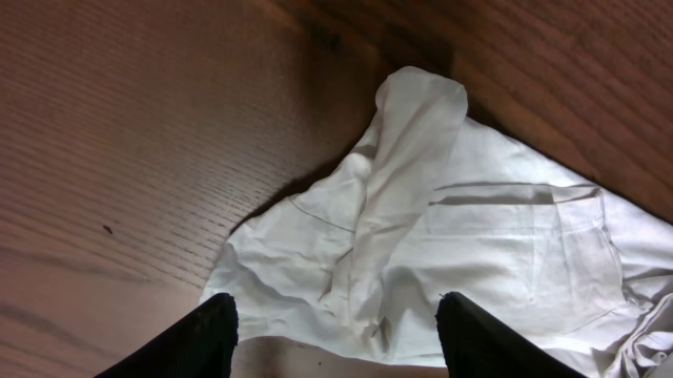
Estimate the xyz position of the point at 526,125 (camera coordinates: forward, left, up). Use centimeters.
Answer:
(22.3, -12.3, 4.2)

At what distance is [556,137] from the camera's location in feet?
0.745

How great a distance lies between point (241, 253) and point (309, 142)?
0.084m

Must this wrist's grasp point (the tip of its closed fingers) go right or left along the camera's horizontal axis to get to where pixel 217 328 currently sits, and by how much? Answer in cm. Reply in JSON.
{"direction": "left", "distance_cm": 2.8}

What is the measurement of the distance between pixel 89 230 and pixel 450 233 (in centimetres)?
22.5

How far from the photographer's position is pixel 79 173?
202 mm

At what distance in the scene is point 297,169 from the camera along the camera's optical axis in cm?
21.4

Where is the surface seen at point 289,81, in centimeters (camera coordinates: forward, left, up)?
(20.1, 2.9, 6.4)

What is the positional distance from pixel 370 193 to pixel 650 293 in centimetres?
22.6

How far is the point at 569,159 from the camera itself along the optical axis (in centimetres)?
23.2

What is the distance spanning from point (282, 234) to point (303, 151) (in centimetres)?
5.3

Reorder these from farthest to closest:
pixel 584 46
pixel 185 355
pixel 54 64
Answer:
pixel 584 46, pixel 54 64, pixel 185 355

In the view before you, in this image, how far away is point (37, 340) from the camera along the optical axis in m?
0.226

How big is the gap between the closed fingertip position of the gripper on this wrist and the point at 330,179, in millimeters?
114

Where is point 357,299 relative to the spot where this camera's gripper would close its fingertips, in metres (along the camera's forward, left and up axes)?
(0.108, -0.011, -0.032)

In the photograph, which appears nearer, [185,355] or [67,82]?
[185,355]

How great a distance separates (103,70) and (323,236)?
0.157 meters

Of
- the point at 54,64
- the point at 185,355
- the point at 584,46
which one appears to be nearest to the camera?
the point at 185,355

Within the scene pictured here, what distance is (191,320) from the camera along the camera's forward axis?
0.074 metres

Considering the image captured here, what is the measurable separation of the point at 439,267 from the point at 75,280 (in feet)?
0.771

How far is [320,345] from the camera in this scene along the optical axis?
0.753 feet

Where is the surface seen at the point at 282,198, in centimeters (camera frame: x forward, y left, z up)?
(21.8, 3.6, -0.6)

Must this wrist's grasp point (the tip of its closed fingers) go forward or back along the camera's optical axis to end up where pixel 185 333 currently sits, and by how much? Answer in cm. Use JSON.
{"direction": "back", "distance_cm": 2.7}

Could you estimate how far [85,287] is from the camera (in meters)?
0.220

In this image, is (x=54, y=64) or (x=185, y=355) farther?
(x=54, y=64)

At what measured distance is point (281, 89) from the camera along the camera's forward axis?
0.662 ft
